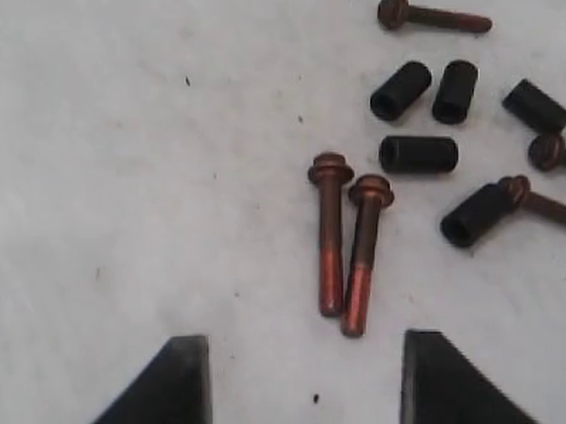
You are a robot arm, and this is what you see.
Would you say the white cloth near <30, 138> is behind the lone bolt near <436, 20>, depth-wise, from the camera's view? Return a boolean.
false
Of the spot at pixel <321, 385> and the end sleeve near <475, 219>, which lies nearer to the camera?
the spot at pixel <321, 385>
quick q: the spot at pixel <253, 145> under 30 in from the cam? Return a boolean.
true
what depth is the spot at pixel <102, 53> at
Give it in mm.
310 mm
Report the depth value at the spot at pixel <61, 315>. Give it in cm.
24.1 cm
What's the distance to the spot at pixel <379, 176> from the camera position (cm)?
29.7 cm
